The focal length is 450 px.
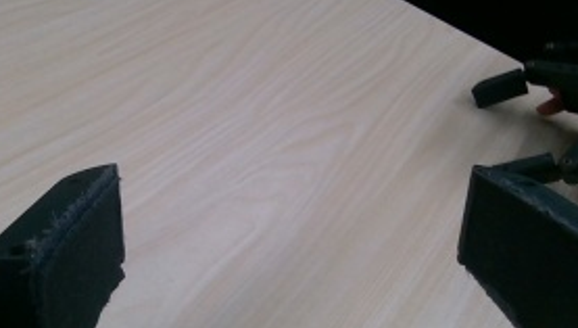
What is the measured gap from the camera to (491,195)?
0.295 feet

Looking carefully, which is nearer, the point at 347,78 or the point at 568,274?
the point at 568,274

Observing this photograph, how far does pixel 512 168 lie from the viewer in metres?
0.323

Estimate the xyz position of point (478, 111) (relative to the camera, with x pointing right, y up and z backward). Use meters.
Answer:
(0.164, 0.045, -0.407)

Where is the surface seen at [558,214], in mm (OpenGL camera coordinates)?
(44, -8, -77)

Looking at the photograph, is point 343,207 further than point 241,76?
No

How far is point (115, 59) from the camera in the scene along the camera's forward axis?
1.152ft

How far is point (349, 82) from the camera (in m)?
0.393

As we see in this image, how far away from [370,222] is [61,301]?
0.830 ft

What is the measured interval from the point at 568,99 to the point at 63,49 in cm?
40.4

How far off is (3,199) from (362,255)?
218 millimetres

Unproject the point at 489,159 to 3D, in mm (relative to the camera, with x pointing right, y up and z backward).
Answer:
(157, 3, -370)

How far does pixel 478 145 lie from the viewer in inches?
14.88

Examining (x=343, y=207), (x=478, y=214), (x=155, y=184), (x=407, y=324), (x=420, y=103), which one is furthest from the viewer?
(x=420, y=103)

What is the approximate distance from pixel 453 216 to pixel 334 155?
9.2 cm

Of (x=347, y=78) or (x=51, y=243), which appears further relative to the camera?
(x=347, y=78)

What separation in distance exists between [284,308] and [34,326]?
0.201 meters

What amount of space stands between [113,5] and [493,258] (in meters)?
0.399

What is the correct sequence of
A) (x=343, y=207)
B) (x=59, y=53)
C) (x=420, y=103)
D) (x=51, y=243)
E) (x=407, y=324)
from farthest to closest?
(x=420, y=103) > (x=59, y=53) > (x=343, y=207) > (x=407, y=324) > (x=51, y=243)

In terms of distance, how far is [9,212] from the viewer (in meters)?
0.250

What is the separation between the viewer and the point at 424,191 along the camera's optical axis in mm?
332

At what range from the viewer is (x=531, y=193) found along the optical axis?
0.276 feet

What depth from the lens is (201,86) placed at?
35.2cm
